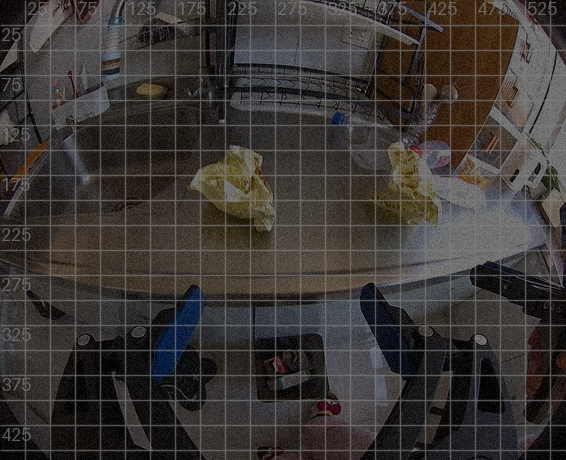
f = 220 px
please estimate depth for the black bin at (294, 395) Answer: About 46.7 centimetres.
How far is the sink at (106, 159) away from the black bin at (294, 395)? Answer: About 91.5 centimetres.
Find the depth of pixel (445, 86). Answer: About 29.7 centimetres.
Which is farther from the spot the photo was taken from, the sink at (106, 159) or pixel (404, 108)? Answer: The sink at (106, 159).
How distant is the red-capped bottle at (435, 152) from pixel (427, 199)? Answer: About 22.6 centimetres.
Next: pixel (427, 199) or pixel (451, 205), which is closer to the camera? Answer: Pixel (427, 199).
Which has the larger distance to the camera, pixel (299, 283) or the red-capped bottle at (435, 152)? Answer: The red-capped bottle at (435, 152).
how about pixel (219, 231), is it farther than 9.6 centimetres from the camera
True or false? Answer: True.
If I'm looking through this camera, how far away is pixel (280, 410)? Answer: About 67.6 centimetres.
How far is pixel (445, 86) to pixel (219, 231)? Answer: About 52.8 centimetres.
